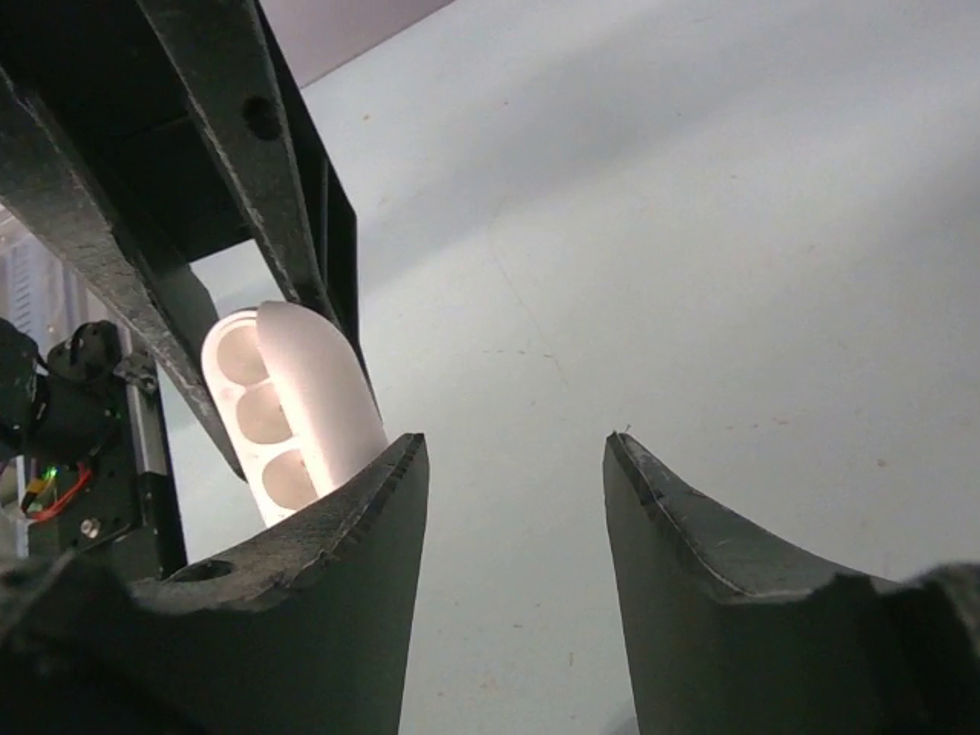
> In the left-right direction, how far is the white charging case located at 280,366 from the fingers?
5.0 centimeters to the left
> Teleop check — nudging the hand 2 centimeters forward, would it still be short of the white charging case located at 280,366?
No
